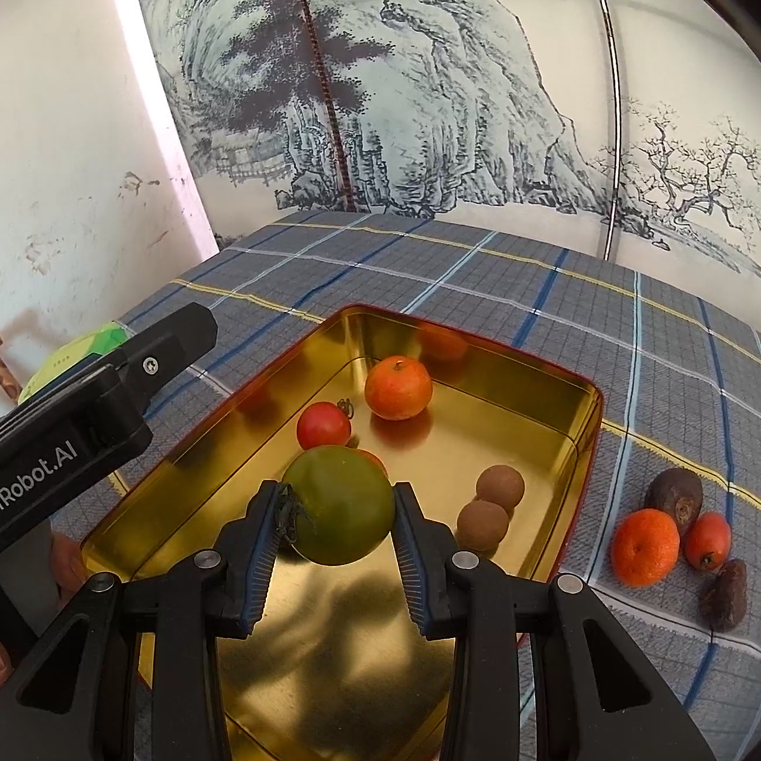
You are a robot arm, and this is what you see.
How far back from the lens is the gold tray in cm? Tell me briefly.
Close to 15.8 cm.
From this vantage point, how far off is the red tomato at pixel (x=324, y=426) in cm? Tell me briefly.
The red tomato at pixel (x=324, y=426) sits about 19.9 cm away.
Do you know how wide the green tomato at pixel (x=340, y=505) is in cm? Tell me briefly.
Roughly 3.0 cm.
